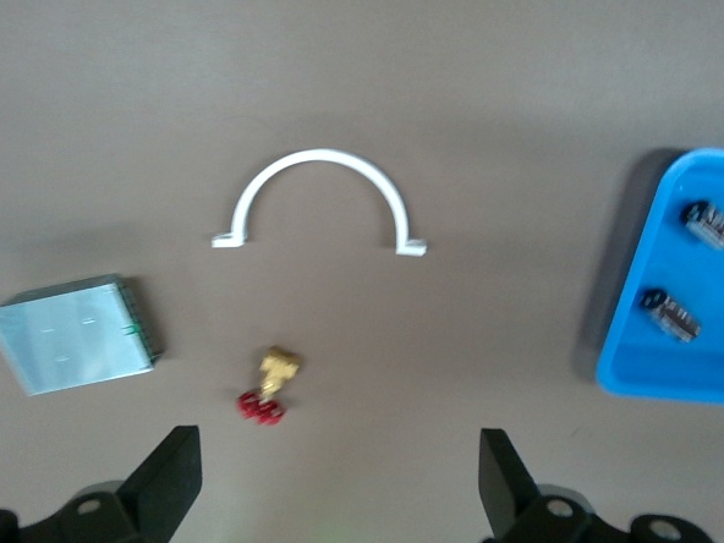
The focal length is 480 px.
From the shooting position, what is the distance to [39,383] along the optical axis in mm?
476

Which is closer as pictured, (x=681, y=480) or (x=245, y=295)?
(x=245, y=295)

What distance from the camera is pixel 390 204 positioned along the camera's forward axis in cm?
45.8

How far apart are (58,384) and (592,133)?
0.577 m

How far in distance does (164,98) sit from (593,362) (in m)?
0.519

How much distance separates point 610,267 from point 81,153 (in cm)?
53.0

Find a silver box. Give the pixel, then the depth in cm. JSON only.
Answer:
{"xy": [72, 332], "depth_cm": 45.7}

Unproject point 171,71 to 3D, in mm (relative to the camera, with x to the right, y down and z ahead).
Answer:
(-165, -173, 412)

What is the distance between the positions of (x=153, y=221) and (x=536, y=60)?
384 millimetres

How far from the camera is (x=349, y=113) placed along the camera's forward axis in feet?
1.400

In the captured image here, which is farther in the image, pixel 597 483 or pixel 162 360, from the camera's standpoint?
pixel 597 483

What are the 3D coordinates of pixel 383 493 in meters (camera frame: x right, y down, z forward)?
(0.027, 0.279, 0.591)

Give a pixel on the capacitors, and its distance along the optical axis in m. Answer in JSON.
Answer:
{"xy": [669, 314], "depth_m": 0.477}

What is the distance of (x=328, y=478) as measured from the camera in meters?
0.581

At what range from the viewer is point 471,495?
1.959 ft

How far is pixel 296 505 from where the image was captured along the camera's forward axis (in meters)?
0.595

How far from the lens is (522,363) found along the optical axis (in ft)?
1.733

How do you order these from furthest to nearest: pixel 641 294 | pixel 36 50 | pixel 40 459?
pixel 40 459 > pixel 641 294 > pixel 36 50

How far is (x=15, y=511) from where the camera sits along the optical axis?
586 mm
